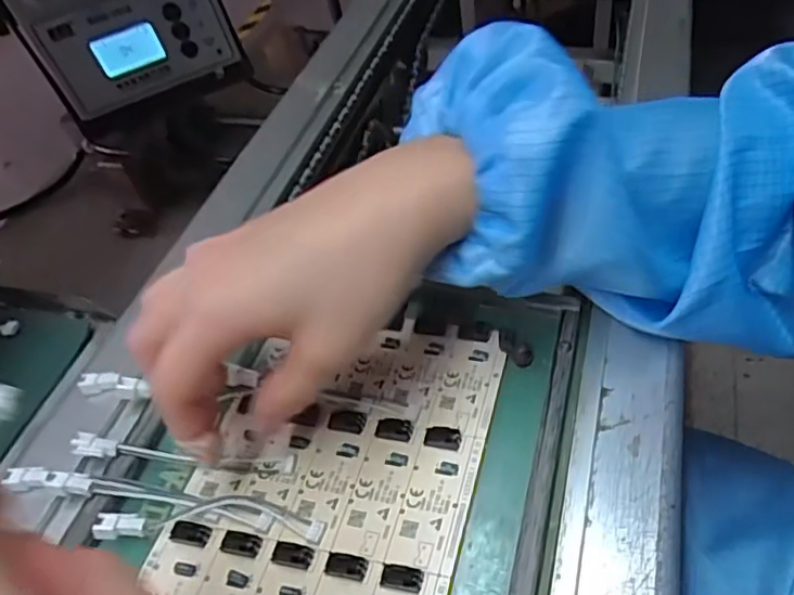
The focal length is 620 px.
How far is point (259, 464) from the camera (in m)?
0.282
